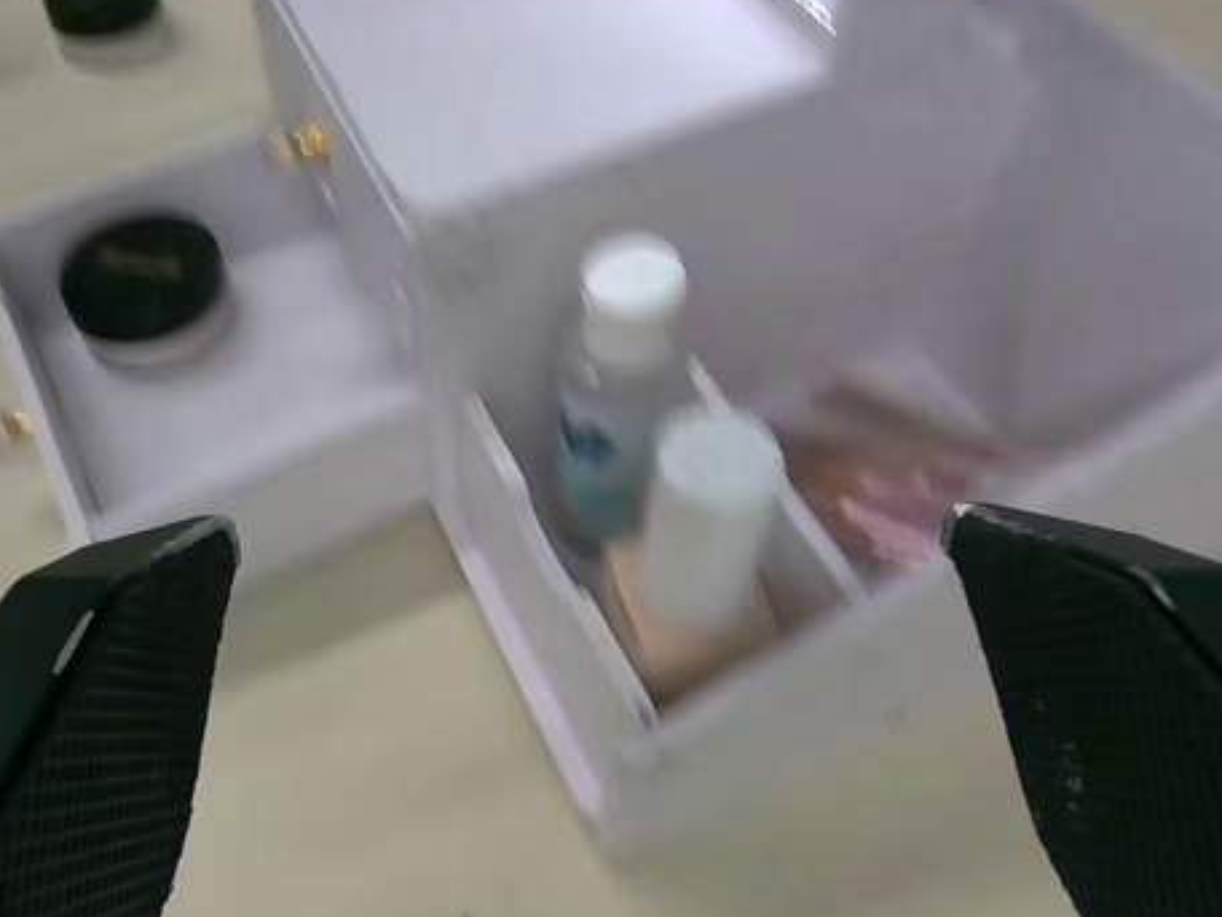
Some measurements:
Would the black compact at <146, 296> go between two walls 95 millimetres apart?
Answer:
Yes.
